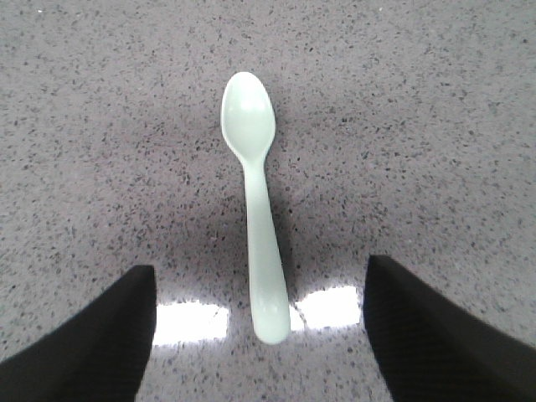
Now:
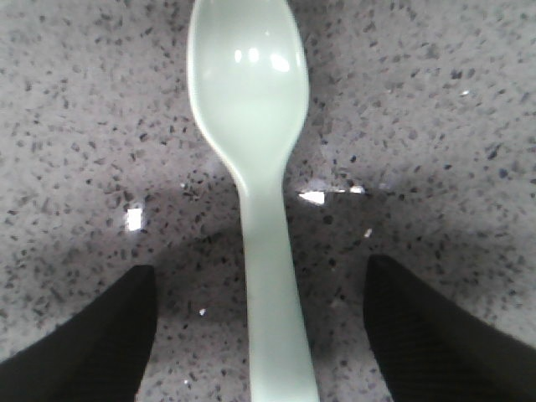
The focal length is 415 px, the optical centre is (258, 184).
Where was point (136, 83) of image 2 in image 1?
[194, 123]
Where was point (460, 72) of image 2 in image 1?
[345, 119]
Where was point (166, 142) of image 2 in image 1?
[207, 150]
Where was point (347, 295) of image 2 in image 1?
[298, 227]
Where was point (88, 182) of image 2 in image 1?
[168, 169]
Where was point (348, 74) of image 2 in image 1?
[294, 120]
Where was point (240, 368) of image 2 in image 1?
[242, 269]
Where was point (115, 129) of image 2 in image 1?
[183, 144]
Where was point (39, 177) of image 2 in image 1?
[144, 167]
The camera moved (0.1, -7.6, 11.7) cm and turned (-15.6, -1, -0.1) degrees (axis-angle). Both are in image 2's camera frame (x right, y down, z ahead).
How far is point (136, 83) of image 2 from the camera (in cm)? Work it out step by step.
Match in image 1: (194, 123)
Lens distortion: small
Without the rotation = (194, 123) rotated by (15.6, 1, 0.1) degrees = (197, 0)
Shift in y = 0 - 83 = -83 px
Pixels from centre = 0 - 184 = -184 px
Depth = (focal length · move down - pixels from centre · move ahead) / shift = (415 · (-7.6) - (-184) · 11.7) / (-83) = (-3154 - (-2152.8)) / (-83) = -1001.2 / (-83) = 12.1 cm
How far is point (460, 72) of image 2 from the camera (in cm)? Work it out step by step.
Match in image 1: (345, 119)
Lens distortion: small
Without the rotation = (345, 119) rotated by (15.6, 1, 0.1) degrees = (361, -6)
Shift in x = 361 - 460 = -99 px
Pixels from centre = 361 - 258 = 103 px
Depth = (focal length · move right - pixels from centre · move ahead) / shift = (415 · 0.1 - 103 · 11.7) / (-99) = (41.5 - 1205.1) / (-99) = -1163.6 / (-99) = 11.8 cm
